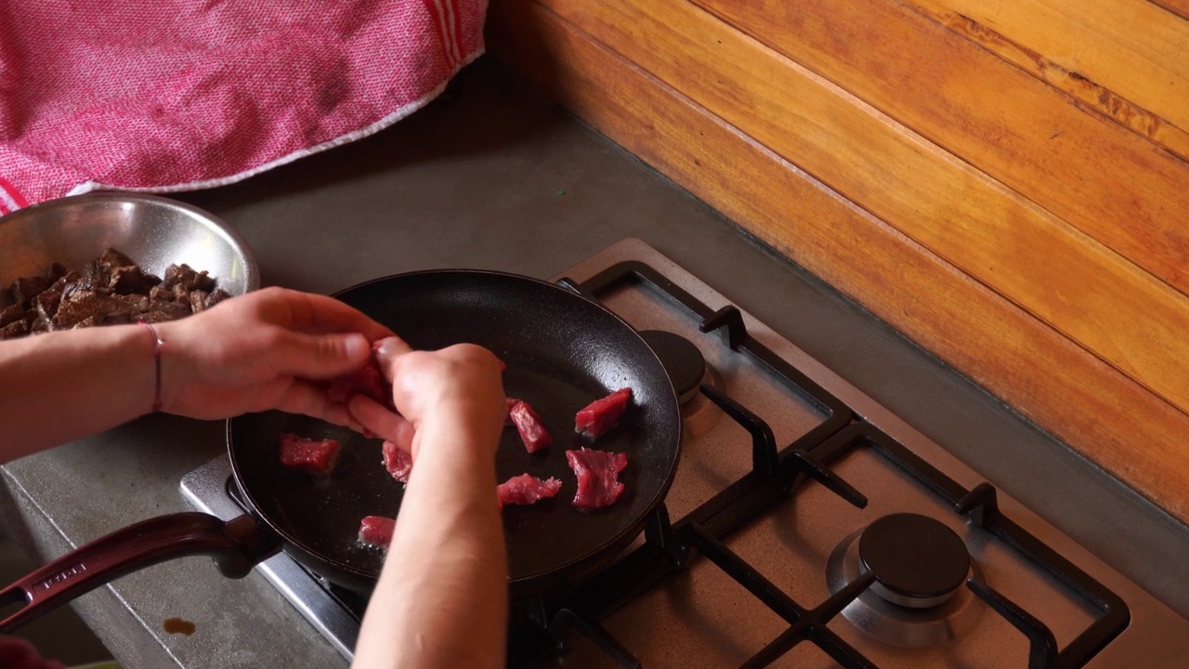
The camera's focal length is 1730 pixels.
Prompt: What distance is there between the beaded bracelet at (158, 364) and the burner cap at (913, 559) (centimetres)? A rough figure will do.
Response: Approximately 49 cm

Prompt: How wide is the burner cap at (913, 559) from the gripper's point of view (centimetres)? A rough figure will do.
Response: Approximately 7 cm

Prompt: Estimate the distance between the camera and the burner cap at (913, 559). In centimetres, please. A rough figure will do.
Response: Approximately 111 cm

Prompt: will need to grip the pan rim at (536, 575), how wide is it
In centimetres, please. A rough figure will do.
Response: Approximately 27 cm

Prompt: Tell me the distance between the camera and the beaded bracelet. In centimetres, please. A rough figure will do.
Response: Approximately 102 cm

Prompt: Please report the distance between the lens and the pan rim at (536, 575). In centimetres, please. A rough figure will do.
Response: Approximately 103 cm

